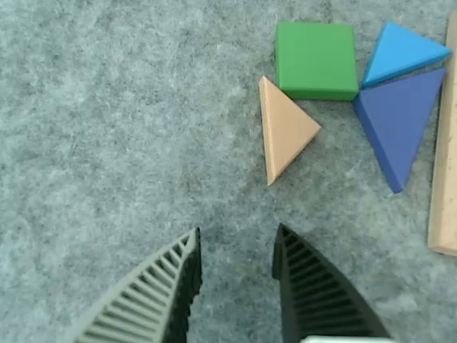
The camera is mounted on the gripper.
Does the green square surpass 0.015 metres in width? Yes.
